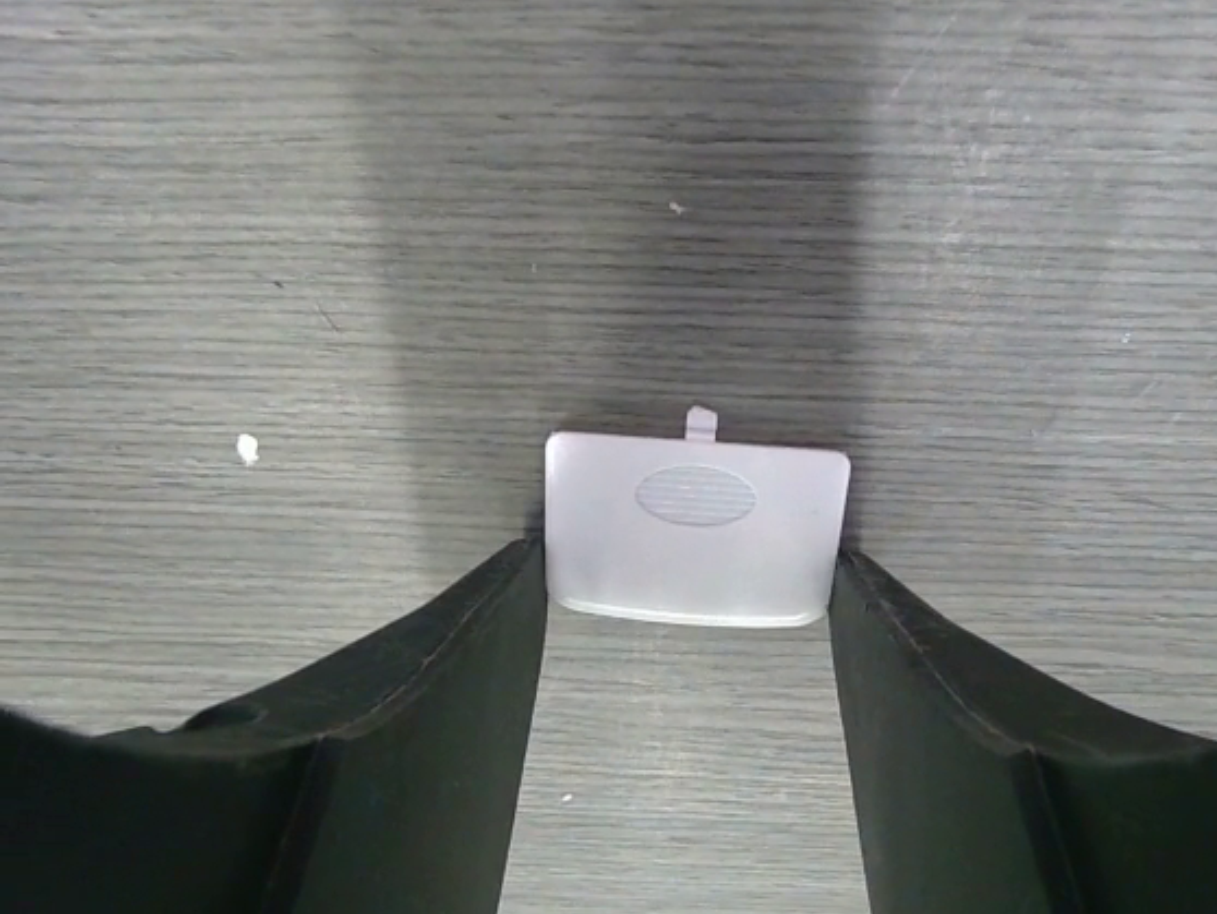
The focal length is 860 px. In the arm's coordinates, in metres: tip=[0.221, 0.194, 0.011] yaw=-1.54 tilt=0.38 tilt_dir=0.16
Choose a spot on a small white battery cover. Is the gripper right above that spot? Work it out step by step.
Small white battery cover: at (694, 526)
Spot straight below the gripper: (685, 567)
Offset right in the picture ≈ 0.001 m
Offset up in the picture ≈ 0.011 m
Picture right, in the arm's axes = (cos(yaw), sin(yaw)) = (cos(-1.54), sin(-1.54)) = (0.031, -1.000)
Picture up, in the arm's axes = (-sin(yaw), cos(yaw)) = (1.000, 0.031)
Move = offset right * picture right + offset up * picture up = 0.001 * (0.031, -1.000) + 0.011 * (1.000, 0.031) = (0.011, -0.001) m
Goal = tip + move = (0.221, 0.194) + (0.011, -0.001) = (0.232, 0.193) m
Length of the move = sqrt(0.011^2 + (-0.001)^2) = 0.011 m
Lined up (within 0.02 m)? 0.011 < 0.02, so yes
